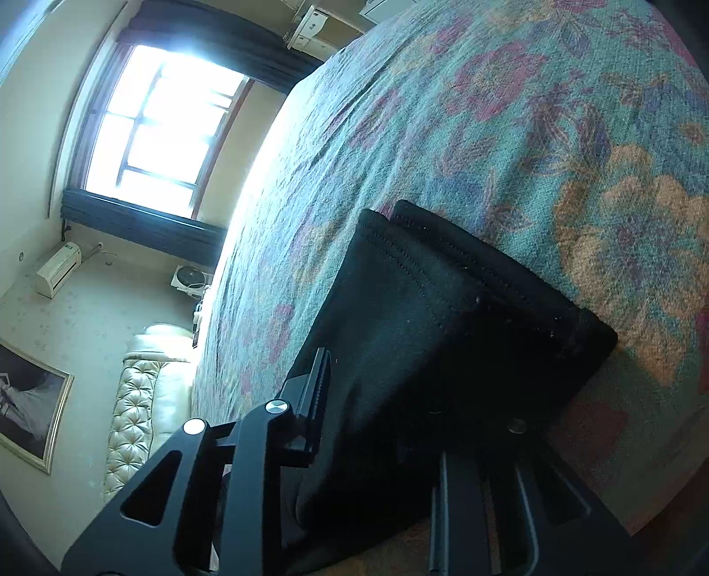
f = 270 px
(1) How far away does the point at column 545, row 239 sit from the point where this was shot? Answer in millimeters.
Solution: 80 millimeters
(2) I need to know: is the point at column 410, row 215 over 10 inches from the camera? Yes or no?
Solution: No
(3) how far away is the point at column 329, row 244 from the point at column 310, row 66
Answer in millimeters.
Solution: 2918 millimeters
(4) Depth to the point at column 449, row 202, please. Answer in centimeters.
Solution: 13 centimeters
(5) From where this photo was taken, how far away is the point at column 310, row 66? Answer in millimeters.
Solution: 2072 millimeters
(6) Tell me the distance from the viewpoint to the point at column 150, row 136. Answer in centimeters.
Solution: 209 centimeters
